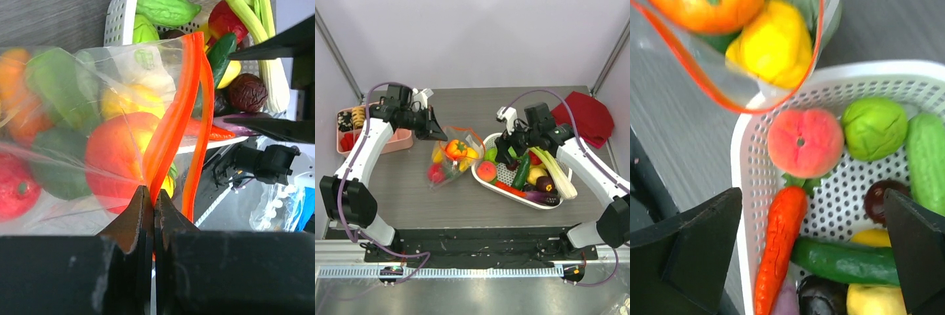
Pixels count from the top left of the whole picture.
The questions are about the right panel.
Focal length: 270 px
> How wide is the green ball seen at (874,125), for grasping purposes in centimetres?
Around 6.3 cm.
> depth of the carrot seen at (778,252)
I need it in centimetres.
Around 26.8 cm.
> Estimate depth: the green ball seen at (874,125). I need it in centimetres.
Around 25.3 cm.
